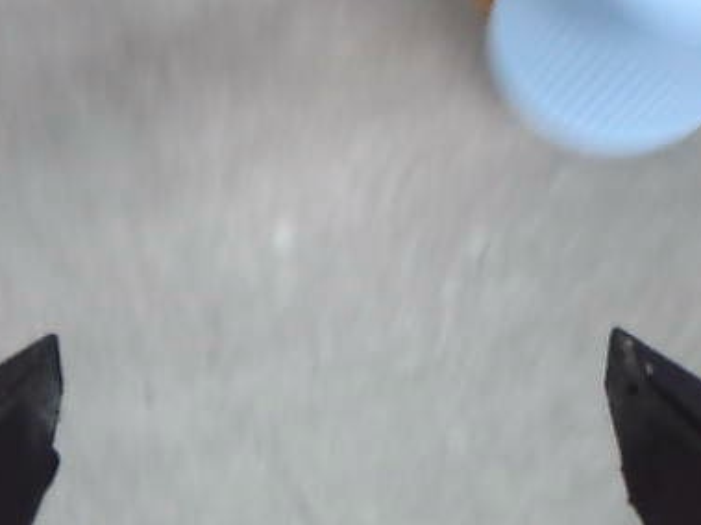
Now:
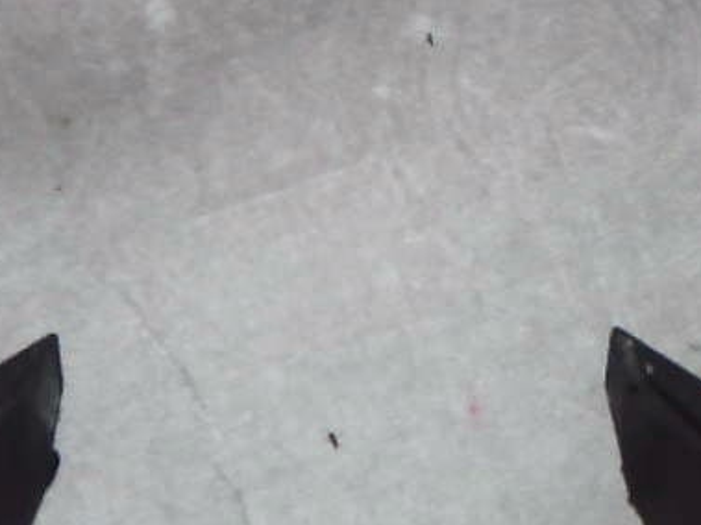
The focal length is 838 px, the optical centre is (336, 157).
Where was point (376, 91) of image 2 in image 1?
[444, 291]
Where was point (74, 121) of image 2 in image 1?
[222, 313]
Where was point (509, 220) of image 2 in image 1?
[551, 393]
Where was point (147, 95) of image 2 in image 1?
[274, 294]
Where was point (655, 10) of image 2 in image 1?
[660, 230]
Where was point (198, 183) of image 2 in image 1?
[312, 361]
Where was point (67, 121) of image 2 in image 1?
[217, 313]
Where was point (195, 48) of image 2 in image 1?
[309, 259]
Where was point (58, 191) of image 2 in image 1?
[209, 365]
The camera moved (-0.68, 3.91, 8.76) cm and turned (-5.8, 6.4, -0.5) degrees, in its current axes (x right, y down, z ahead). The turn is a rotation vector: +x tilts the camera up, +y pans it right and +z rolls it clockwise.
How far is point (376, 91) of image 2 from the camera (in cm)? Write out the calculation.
In image 1: (444, 291)
Lens distortion: small
Without the rotation = (444, 291) rotated by (5.8, -6.4, 0.5) degrees = (348, 205)
Disparity in y = 205 - 91 = 114 px
Pixels from centre = 205 - 157 = 48 px
Depth = (focal length × move down - pixels from centre × move ahead) / disparity = (838 × 3.91 - 48 × 8.76) / 114 = (3276.58 - 420.48) / 114 = 2856.1 / 114 = 25.1 cm
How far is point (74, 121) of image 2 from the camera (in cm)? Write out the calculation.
In image 1: (222, 313)
Lens distortion: small
Without the rotation = (222, 313) rotated by (5.8, -6.4, 0.5) degrees = (126, 227)
Disparity in y = 227 - 121 = 106 px
Pixels from centre = 227 - 157 = 70 px
Depth = (focal length × move down - pixels from centre × move ahead) / disparity = (838 × 3.91 - 70 × 8.76) / 106 = (3276.58 - 613.2) / 106 = 2663.38 / 106 = 25.1 cm
